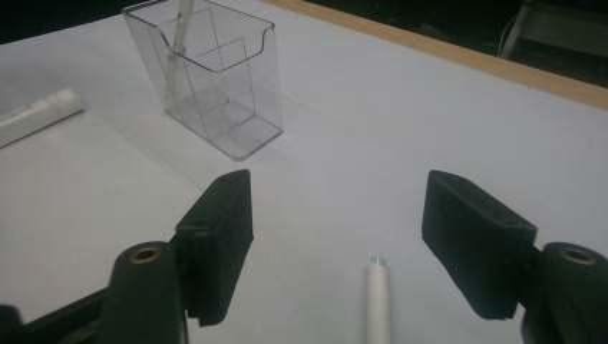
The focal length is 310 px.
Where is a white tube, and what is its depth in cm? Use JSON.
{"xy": [30, 118], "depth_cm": 29.9}
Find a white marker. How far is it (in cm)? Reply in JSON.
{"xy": [379, 311], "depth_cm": 17.2}
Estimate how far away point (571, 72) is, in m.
1.420
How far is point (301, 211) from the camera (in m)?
0.236
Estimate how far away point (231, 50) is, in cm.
26.0
